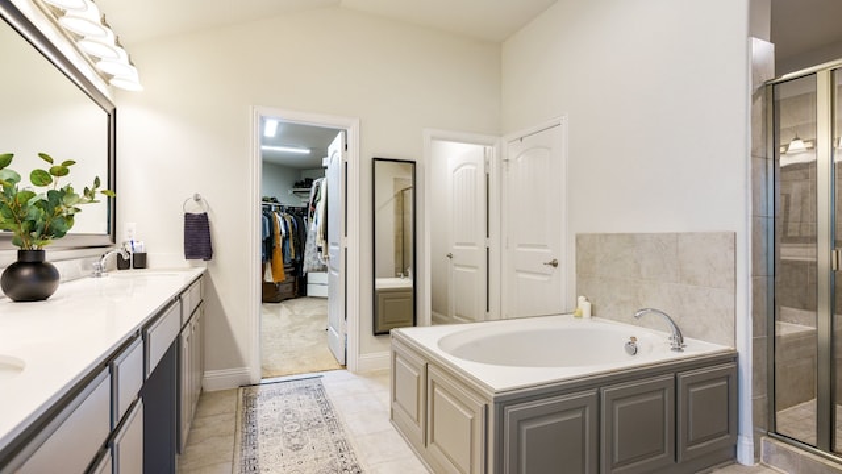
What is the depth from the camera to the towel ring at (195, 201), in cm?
289.6
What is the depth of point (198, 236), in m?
2.81
